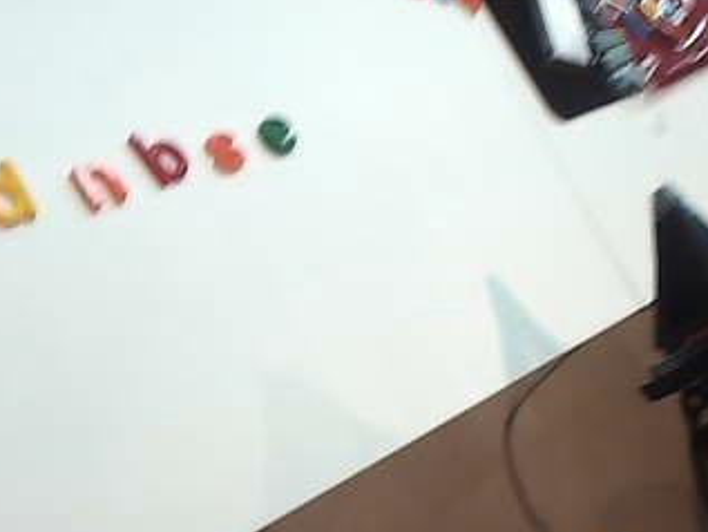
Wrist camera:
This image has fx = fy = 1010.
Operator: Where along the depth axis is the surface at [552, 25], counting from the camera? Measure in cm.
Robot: It's 82.1 centimetres away.
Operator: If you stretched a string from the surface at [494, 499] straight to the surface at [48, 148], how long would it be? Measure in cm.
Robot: Roughly 111.5 centimetres.
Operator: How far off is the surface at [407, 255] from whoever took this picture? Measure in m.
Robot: Maybe 0.652 metres.
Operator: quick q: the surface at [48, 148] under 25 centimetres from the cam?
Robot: no
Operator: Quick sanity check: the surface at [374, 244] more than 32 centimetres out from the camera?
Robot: yes
